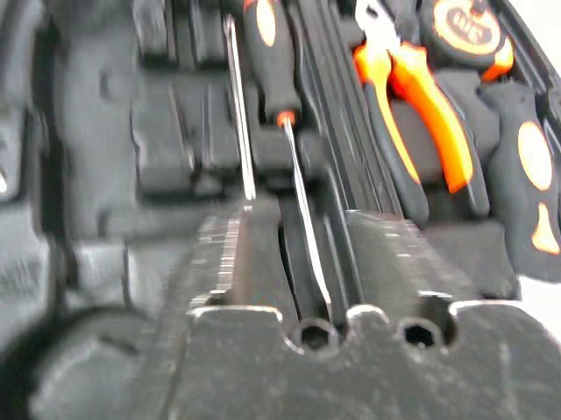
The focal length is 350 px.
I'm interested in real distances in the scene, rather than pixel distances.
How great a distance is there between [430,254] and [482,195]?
0.105 metres

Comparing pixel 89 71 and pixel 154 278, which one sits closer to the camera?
pixel 154 278

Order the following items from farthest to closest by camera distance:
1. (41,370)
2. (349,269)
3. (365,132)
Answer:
(365,132) > (349,269) > (41,370)

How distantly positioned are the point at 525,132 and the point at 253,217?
0.154m

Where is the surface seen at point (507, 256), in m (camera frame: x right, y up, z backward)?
(0.103, -0.021, -0.153)

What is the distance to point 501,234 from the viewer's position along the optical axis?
157 millimetres

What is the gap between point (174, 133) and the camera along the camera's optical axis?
144mm

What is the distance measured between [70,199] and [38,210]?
0.063ft

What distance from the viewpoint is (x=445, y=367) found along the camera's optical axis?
0.167ft

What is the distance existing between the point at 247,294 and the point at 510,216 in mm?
146

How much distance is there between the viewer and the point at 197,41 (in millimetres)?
177

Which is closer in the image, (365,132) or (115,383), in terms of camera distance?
(115,383)

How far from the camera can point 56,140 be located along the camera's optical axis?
0.144 m

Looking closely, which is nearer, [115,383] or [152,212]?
[115,383]

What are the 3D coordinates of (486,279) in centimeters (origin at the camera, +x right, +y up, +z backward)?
(9.0, -3.0, -14.7)

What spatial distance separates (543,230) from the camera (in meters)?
0.160

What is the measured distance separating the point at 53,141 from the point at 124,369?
0.313 ft

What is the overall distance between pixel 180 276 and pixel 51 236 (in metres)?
0.079

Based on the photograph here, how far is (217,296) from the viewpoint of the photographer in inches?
2.67

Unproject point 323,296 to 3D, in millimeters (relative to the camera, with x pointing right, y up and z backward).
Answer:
(18, -34, -134)

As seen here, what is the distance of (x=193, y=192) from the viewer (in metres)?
0.145

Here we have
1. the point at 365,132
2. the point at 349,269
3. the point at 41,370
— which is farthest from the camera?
the point at 365,132

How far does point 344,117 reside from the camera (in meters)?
0.161
